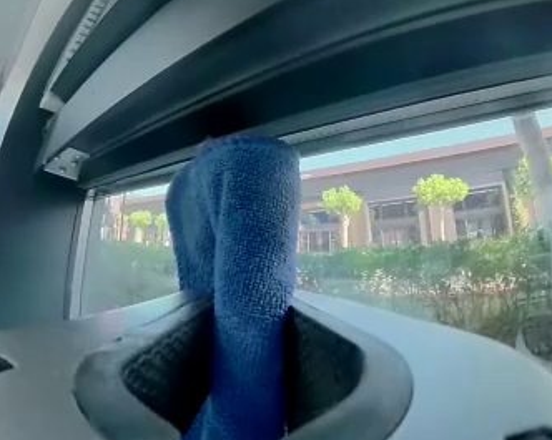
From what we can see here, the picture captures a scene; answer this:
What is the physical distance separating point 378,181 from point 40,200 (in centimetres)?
34.5

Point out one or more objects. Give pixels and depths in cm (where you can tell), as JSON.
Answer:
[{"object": "blue cloth", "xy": [238, 231], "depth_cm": 8.9}, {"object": "glass", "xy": [516, 248]}, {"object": "trees", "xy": [443, 193], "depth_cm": 13.0}]

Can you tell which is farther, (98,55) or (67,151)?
(67,151)

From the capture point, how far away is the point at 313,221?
0.540ft

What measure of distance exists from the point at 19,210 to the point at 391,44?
0.361 meters

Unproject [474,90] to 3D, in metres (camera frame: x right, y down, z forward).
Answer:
(0.092, -0.053, 0.088)

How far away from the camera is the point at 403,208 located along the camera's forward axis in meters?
0.140

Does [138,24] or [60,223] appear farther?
[60,223]

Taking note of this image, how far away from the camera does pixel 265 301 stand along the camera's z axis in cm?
8.4

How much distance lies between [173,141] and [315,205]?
0.345 feet

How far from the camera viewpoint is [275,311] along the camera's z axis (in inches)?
3.35

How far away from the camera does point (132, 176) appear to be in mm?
214

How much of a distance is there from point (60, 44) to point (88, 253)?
0.940 ft

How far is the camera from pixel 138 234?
250 mm

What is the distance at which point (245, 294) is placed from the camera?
84mm

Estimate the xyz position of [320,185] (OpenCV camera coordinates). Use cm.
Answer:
(2.9, -2.2, 16.1)

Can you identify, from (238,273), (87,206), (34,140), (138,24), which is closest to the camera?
(238,273)

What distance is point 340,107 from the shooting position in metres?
0.111
